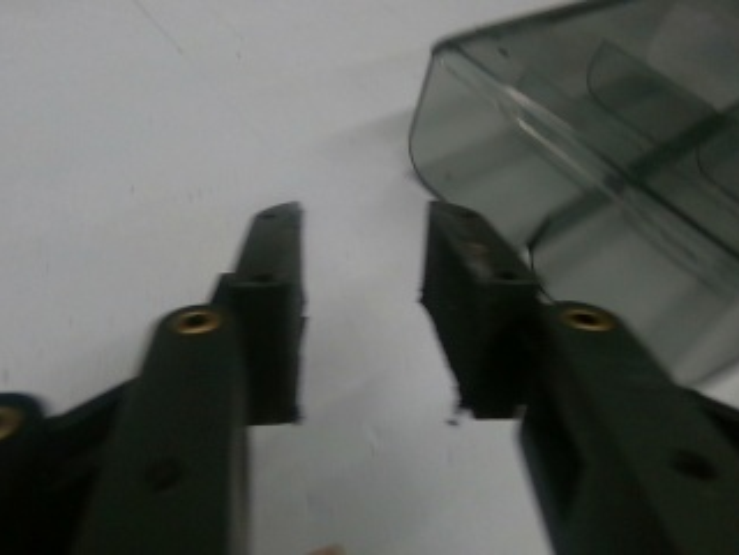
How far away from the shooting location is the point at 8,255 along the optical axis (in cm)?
13.5

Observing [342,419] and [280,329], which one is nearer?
[280,329]

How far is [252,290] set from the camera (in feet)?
0.250

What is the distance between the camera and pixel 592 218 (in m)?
0.140

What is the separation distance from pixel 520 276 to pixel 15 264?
13.5 centimetres

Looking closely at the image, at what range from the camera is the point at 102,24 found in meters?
0.212

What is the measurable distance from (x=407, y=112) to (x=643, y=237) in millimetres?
117

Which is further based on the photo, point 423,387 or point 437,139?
point 437,139

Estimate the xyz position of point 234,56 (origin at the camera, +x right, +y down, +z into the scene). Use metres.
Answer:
(-0.060, -0.098, 0.217)

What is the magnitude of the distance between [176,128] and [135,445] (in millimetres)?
157

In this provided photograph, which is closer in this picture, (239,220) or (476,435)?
(476,435)

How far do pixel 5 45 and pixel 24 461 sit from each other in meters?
0.211

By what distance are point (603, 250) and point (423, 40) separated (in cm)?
16.7

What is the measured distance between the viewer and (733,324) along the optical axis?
0.125 m

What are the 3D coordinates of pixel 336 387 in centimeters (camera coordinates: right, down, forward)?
(-0.9, 2.9, 13.4)

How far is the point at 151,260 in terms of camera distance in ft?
0.475

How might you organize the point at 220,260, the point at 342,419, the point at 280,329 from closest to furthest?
1. the point at 280,329
2. the point at 342,419
3. the point at 220,260

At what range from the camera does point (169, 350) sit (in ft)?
0.215

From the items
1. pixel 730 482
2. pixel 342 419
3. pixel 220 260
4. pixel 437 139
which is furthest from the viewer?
pixel 437 139

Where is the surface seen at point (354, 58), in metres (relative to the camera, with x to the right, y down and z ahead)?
(-0.007, -0.103, 0.234)

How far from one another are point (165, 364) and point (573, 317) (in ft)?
0.200

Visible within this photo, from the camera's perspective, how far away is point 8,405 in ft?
0.190

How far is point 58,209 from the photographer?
5.84 inches
